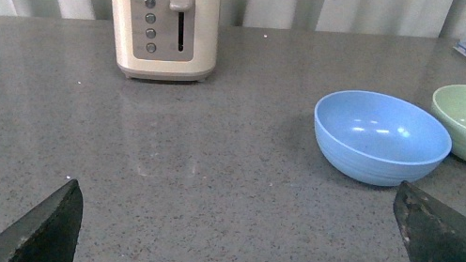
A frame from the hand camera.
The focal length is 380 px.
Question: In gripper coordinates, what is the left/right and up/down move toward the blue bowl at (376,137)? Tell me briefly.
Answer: Go 194 millimeters right and 167 millimeters down.

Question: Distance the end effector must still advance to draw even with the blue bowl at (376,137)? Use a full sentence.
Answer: Along where the gripper points, the separation between its tips and the blue bowl at (376,137) is 281 millimeters.

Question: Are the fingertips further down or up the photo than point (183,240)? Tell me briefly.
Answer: The fingertips are further up in the photo.

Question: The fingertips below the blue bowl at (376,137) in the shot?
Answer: Yes.

